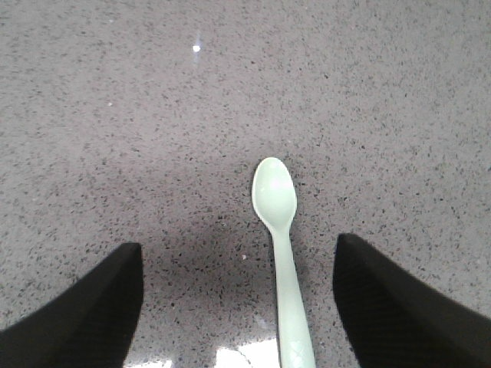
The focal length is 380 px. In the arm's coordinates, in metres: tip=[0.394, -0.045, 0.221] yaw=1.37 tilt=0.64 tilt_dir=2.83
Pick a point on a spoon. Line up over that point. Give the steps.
Spoon: at (273, 189)
Where the gripper would land: (212, 264)
Error right in the picture ≈ 0.044 m
Error up in the picture ≈ 0.054 m
Picture right, in the arm's axes = (cos(yaw), sin(yaw)) = (cos(1.37), sin(1.37)) = (0.199, 0.980)
Picture up, in the arm's axes = (-sin(yaw), cos(yaw)) = (-0.980, 0.199)
Move = error right × picture right + error up × picture up = 0.044 × (0.199, 0.980) + 0.054 × (-0.980, 0.199) = (-0.044, 0.054) m
Goal = tip + move = (0.394, -0.045) + (-0.044, 0.054) = (0.350, 0.009) m
Length of the move = √((-0.044)² + 0.054²) = 0.070 m
Lined up before moving (within 0.02 m)? 0.070 ≥ 0.02, so no
